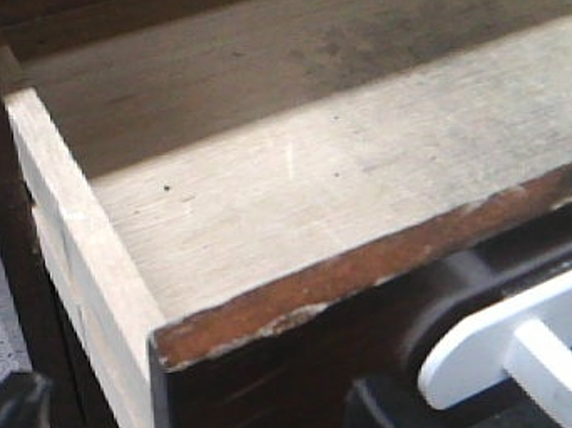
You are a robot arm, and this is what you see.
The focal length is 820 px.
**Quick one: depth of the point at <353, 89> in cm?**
31.7

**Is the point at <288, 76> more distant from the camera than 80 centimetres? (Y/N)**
N

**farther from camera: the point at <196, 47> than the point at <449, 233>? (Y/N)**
Y

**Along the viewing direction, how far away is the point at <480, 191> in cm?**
28.0

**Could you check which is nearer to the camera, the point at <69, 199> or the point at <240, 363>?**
point at <240, 363>

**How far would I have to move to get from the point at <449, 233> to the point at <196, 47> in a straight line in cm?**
19.5

